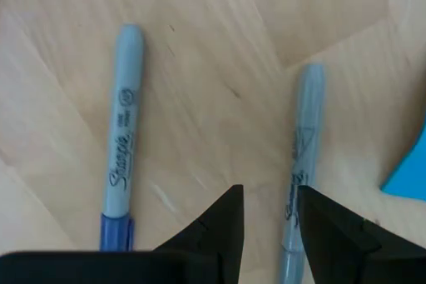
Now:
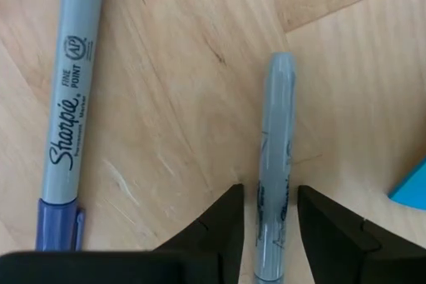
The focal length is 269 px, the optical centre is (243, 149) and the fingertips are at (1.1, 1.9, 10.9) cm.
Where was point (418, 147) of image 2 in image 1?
[399, 148]
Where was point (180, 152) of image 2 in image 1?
[208, 168]
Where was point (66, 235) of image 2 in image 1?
[121, 242]
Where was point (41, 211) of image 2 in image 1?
[103, 224]
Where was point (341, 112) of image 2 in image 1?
[334, 125]
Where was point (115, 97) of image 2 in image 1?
[154, 131]
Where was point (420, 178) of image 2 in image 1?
[403, 173]
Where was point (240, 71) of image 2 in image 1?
[252, 102]
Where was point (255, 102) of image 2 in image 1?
[265, 124]
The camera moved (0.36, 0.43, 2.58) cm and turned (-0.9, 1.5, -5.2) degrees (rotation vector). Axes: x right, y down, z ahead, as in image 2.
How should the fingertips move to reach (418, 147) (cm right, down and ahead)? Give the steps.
Same point in image 1: (399, 148)
Lens distortion: small
Corrected for the turn = (399, 148) rotated by (0.9, -1.5, 5.2) degrees = (389, 157)
Disparity in x = 389 - 418 = -29 px
Pixels from centre = 389 - 243 = 146 px
Depth = (focal length * move right - pixels from centre * move ahead) / disparity = (269 * 0.36 - 146 * 2.58) / (-29) = (96.84 - 376.68) / (-29) = -279.84 / (-29) = 9.6 cm
Right of the camera = (x - centre x) * depth / focal length = (418 - 243) * 9.6 / 269 = 6.2 cm
Down from the camera = (y - centre y) * depth / focal length = (147 - 149) * 9.6 / 269 = -0.1 cm
From the fingertips = (right, down, depth) - fingertips = (6.2, -0.1, 9.6) - (1.1, 1.9, 10.9) = (5.1, -2.0, -1.3) cm
Would the fingertips close on that exact spot? no
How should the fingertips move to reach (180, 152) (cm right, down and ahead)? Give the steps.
Same point in image 1: (208, 168)
Lens distortion: small
Corrected for the turn = (208, 168) rotated by (0.9, -1.5, 5.2) degrees = (199, 160)
Disparity in x = 199 - 180 = 19 px
Pixels from centre = 199 - 243 = -44 px
Depth = (focal length * move right - pixels from centre * move ahead) / disparity = (269 * 0.36 - (-44) * 2.58) / 19 = (96.84 - (-113.52)) / 19 = 210.36 / 19 = 11.1 cm
Right of the camera = (x - centre x) * depth / focal length = (180 - 243) * 11.1 / 269 = -2.6 cm
Down from the camera = (y - centre y) * depth / focal length = (152 - 149) * 11.1 / 269 = 0.1 cm
From the fingertips = (right, down, depth) - fingertips = (-2.6, 0.1, 11.1) - (1.1, 1.9, 10.9) = (-3.7, -1.8, 0.2) cm
Would the fingertips close on that exact spot? maybe
